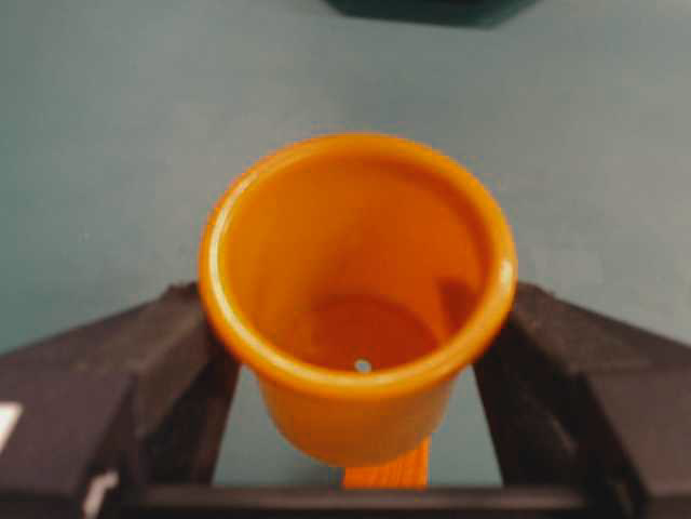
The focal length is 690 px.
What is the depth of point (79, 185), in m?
0.281
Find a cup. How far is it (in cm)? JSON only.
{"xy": [356, 271], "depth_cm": 15.5}
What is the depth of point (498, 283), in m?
0.112
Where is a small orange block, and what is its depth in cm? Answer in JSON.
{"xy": [391, 474], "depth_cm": 19.8}
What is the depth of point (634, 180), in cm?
29.6
